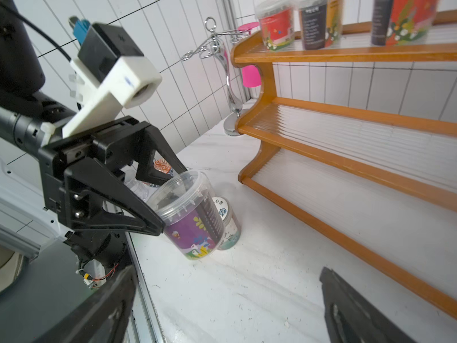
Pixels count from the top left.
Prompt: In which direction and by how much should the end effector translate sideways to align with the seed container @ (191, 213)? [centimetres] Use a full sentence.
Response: The left/right displacement of the seed container relative to the tool tip is 2.9 centimeters left.

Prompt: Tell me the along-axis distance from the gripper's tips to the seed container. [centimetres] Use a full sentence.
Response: Along the gripper's pointing direction, the seed container lies ahead of the fingertips by 6.1 centimeters.

